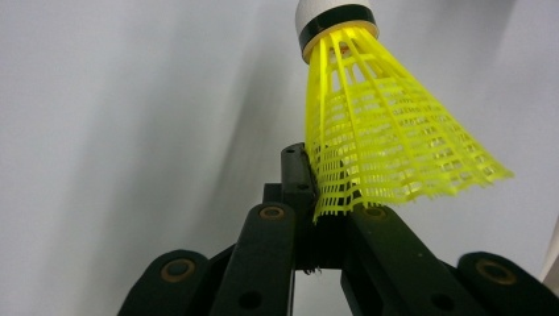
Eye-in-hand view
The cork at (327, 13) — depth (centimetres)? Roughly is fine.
8 centimetres or so.

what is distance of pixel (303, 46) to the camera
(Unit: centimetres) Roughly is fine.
The depth is 9 centimetres.

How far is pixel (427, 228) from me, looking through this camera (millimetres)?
Maybe 179 millimetres.

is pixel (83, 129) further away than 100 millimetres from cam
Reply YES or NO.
YES

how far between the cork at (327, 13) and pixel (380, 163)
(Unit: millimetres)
That's roughly 44 millimetres.

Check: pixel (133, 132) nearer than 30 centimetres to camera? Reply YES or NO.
YES

